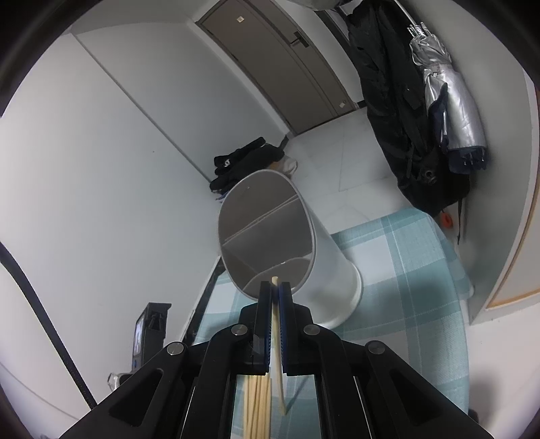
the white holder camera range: 20.1 cm.
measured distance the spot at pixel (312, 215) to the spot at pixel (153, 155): 125.0 cm.
